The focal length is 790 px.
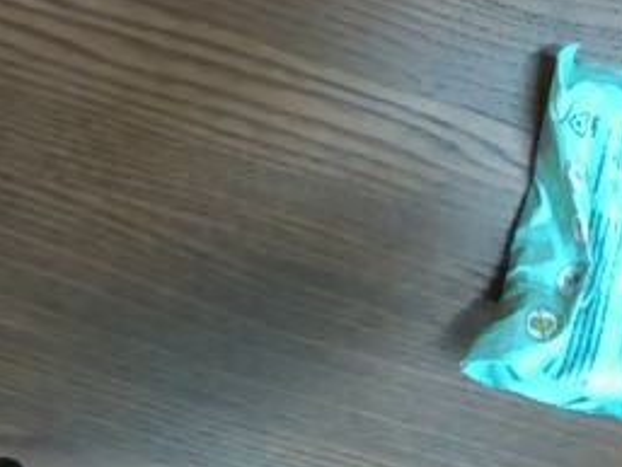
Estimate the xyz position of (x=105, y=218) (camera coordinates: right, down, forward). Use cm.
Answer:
(-7.3, -0.5, 29.7)

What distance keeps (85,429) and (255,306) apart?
0.261ft

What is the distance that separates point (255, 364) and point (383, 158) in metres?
0.091

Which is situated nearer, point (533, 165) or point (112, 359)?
point (533, 165)

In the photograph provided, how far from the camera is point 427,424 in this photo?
301 mm

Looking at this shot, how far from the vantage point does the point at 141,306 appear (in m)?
0.301

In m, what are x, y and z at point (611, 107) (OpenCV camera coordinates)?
(0.101, -0.043, 0.254)

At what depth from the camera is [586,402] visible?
0.857 feet

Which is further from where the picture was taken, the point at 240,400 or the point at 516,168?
the point at 240,400

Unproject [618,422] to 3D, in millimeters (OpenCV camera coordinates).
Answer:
(121, 75, 296)

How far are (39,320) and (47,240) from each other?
0.030 metres

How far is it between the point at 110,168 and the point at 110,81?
3.1cm

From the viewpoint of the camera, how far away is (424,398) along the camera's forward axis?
29.9 centimetres

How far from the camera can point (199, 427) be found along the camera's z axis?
0.307m

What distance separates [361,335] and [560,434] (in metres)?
0.088

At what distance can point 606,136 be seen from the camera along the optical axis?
0.837ft

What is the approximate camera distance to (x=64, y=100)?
0.291m

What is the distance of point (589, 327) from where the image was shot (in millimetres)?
255

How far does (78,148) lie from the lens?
0.293m

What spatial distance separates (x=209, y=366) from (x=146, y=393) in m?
0.026

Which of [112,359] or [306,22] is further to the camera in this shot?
[112,359]
